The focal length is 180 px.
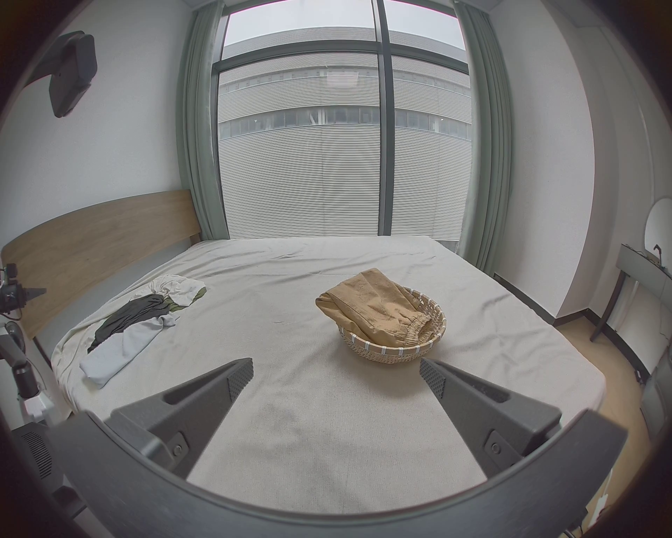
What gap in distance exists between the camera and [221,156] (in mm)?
1252

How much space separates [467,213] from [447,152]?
519 mm

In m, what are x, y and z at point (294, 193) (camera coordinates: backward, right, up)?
(-1.395, -0.335, 0.623)

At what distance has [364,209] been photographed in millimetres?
1461

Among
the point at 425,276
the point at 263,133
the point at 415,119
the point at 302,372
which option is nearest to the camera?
the point at 302,372

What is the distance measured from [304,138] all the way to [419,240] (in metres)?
1.191

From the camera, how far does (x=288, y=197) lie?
1407 millimetres

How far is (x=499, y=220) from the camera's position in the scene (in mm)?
1166

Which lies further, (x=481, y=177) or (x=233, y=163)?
(x=233, y=163)

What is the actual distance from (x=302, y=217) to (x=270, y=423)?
1.418m

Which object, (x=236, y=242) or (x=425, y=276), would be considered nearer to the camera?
(x=425, y=276)

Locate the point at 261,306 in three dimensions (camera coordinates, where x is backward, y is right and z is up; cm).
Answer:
(-57.1, -24.6, -12.3)

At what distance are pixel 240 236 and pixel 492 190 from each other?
2.196 metres

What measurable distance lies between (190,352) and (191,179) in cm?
146.2

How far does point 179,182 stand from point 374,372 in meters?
1.872

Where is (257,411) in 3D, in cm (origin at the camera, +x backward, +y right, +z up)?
(-26.7, -14.3, -26.2)

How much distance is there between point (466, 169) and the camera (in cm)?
116.5

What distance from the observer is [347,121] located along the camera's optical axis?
1.174 m

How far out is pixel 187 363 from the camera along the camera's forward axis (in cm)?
34.6

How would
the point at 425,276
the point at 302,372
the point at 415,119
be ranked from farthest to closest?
the point at 415,119 → the point at 425,276 → the point at 302,372

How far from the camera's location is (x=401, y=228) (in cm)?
139.8

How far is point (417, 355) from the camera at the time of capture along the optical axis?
31.3 cm

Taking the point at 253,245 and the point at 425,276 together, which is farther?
the point at 253,245
